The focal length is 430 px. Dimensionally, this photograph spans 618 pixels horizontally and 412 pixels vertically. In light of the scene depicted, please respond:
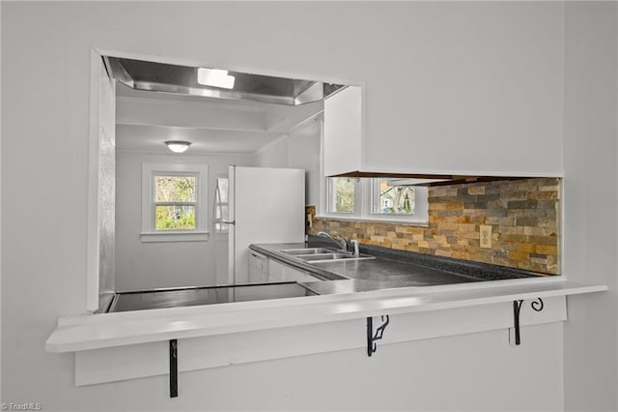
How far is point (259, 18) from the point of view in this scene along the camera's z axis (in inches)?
53.2

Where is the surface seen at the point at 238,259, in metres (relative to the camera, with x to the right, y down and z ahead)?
(-0.62, 0.47, 3.77)

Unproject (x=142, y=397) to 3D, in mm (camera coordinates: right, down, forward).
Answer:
(-482, 555, 1243)

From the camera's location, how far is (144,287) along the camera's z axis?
5848 mm

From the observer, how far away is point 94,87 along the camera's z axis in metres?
1.17

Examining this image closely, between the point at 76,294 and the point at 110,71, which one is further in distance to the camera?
the point at 110,71

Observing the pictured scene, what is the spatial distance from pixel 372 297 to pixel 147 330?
29.0 inches

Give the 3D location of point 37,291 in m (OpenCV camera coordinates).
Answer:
(-0.72, 0.23, 1.14)

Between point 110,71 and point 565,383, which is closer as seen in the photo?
point 110,71

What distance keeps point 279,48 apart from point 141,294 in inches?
38.9

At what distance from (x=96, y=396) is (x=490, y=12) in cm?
187

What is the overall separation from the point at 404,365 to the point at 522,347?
57 cm

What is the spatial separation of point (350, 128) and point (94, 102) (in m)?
0.80

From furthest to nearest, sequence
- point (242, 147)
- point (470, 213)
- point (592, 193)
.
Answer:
point (242, 147) > point (470, 213) > point (592, 193)

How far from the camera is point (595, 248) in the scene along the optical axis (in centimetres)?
170

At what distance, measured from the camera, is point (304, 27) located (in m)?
1.40

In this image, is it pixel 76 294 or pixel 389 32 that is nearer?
pixel 76 294

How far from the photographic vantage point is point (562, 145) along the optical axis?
179 centimetres

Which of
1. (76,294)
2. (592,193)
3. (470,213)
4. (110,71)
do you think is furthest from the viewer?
(470,213)

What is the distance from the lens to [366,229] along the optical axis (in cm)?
308

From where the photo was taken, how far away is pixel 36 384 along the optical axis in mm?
1139

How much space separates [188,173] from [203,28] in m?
4.89

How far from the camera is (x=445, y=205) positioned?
2.29 metres
